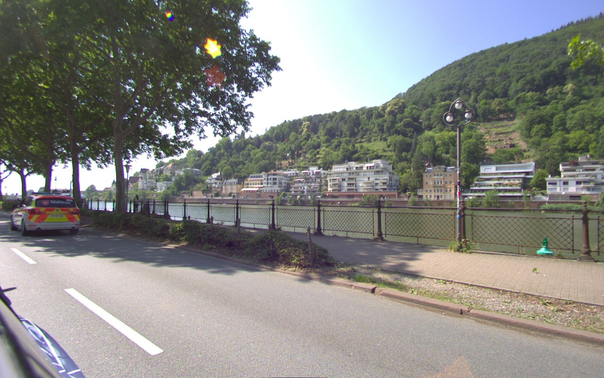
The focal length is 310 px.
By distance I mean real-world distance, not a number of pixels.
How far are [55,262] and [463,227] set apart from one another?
985 centimetres

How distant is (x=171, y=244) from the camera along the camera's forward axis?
33.9 ft

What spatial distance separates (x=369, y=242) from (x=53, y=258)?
8.57 meters

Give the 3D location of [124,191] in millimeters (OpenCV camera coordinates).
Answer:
(-10937, 188, 19886)

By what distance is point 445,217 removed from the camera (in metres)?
8.82

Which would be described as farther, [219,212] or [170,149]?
[170,149]

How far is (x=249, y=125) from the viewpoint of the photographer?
22.6m

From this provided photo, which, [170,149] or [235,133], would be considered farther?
[170,149]

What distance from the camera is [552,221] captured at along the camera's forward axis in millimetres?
7258

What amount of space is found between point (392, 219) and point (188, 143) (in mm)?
24724

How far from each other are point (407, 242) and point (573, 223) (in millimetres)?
4104

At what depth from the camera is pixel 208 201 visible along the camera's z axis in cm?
1681

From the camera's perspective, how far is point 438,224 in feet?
29.1

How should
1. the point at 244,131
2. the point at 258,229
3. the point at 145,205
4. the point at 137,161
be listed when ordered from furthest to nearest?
the point at 137,161
the point at 145,205
the point at 244,131
the point at 258,229

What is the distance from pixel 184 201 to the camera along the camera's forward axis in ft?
60.7

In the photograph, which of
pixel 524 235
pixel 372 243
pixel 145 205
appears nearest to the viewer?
pixel 524 235

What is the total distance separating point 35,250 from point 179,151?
2138 centimetres

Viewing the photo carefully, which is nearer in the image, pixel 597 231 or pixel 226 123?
pixel 597 231

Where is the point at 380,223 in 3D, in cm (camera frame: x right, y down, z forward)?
(267, 112, 1014)

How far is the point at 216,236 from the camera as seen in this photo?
908cm

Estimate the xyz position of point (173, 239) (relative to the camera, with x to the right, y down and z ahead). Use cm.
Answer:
(-426, 171, 1083)

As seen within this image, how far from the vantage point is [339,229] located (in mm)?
11249

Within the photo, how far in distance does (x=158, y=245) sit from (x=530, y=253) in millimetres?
10662
